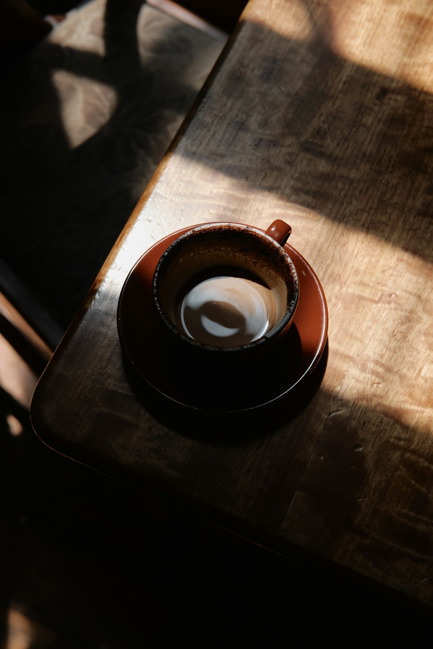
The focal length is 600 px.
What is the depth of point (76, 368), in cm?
42.8
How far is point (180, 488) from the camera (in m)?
0.401
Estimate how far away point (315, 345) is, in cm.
41.0
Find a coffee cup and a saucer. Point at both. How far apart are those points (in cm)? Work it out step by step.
Coffee cup: pixel (226, 287), depth ≈ 41.2 cm
Saucer: pixel (209, 378), depth ≈ 40.8 cm
Gap across the image ≈ 6.4 cm
Depth gap = 41.2 - 40.8 = 0.4 cm
Distance = sqrt(gap across the image^2 + depth gap^2) = sqrt(6.4^2 + 0.4^2) = 6.4 cm
